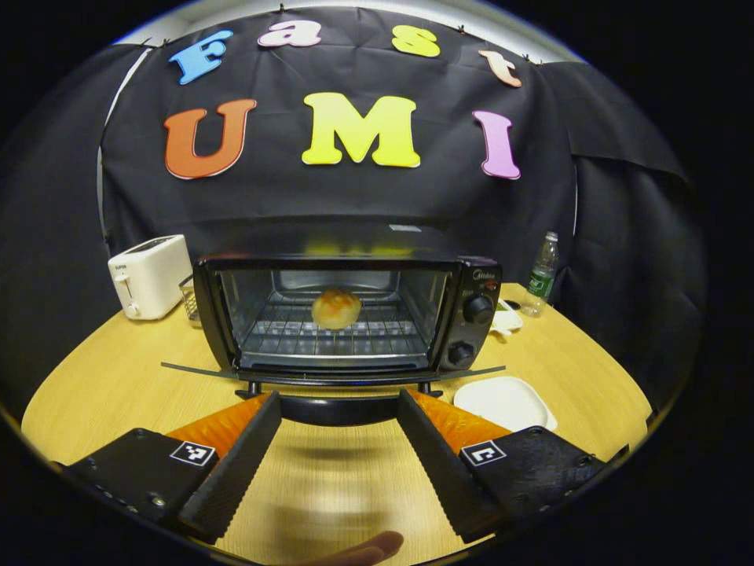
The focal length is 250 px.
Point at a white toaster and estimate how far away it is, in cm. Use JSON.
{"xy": [148, 270], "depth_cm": 39.1}
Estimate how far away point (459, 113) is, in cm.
53.0
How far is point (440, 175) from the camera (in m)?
0.608
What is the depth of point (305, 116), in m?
0.535
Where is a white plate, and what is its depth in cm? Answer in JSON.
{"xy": [501, 398], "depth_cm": 25.3}
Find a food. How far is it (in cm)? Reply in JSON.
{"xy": [337, 303], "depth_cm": 32.8}
